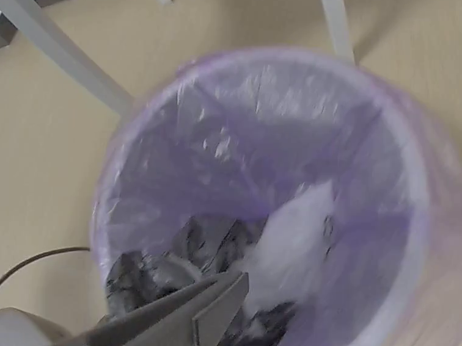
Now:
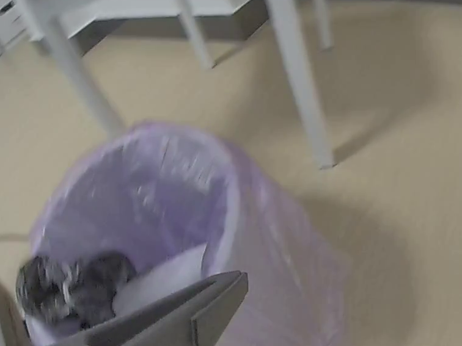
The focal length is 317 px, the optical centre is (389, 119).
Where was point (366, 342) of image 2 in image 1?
hidden
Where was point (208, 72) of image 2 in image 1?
[168, 9]
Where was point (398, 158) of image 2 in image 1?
[416, 48]
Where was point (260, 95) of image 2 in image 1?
[240, 17]
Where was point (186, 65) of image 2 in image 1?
[136, 11]
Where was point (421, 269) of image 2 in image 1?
out of view
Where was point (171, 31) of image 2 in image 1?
out of view
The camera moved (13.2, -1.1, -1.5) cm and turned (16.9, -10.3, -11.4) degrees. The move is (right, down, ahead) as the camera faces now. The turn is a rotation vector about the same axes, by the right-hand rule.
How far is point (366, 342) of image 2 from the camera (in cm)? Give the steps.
Match in image 1: hidden, so can't triangulate
Estimated depth ~ 33.5 cm
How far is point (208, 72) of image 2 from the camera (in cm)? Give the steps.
Match in image 1: (168, 9)
Lens distortion: too large to triangulate
Estimated depth ~ 75.5 cm
